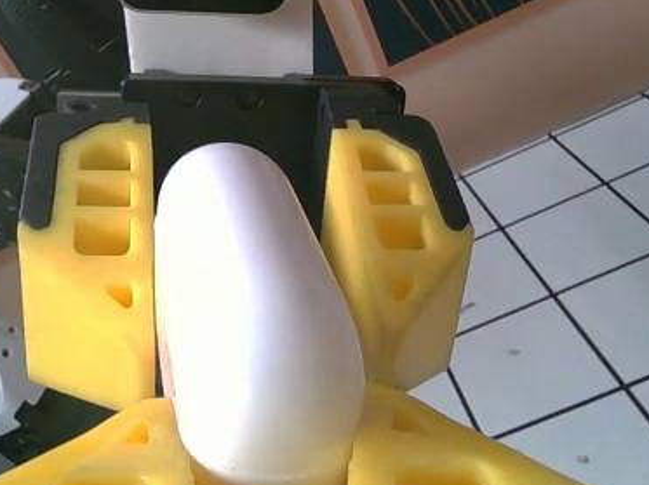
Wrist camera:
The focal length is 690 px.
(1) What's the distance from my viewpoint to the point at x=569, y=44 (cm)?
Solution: 77.1 cm
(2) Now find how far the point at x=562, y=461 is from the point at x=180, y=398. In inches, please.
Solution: 17.2 in
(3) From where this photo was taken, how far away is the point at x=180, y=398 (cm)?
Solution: 7.8 cm
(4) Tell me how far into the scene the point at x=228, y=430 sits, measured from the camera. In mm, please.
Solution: 71 mm
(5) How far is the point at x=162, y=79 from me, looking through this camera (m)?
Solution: 0.169 m
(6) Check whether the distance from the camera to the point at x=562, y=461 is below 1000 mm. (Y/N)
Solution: Y
